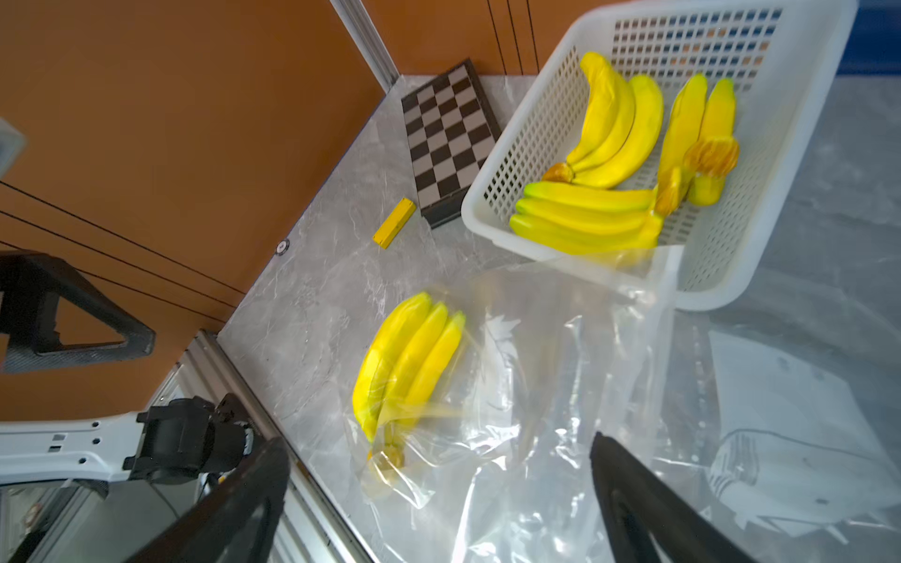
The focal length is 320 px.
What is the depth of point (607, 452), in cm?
8.8
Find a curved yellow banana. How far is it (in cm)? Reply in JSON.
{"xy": [621, 167], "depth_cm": 38.5}
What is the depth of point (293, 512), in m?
0.43
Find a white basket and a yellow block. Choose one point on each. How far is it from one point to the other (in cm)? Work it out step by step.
White basket: pixel (774, 45), depth ~ 34.3 cm
Yellow block: pixel (395, 221), depth ~ 55.9 cm
Offset across the image ~ 46.7 cm
Depth offset = 55.9 - 34.3 = 21.6 cm
Total distance = sqrt(offset across the image**2 + depth offset**2) = sqrt(46.7**2 + 21.6**2) = 51.5 cm
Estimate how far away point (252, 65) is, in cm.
61.3
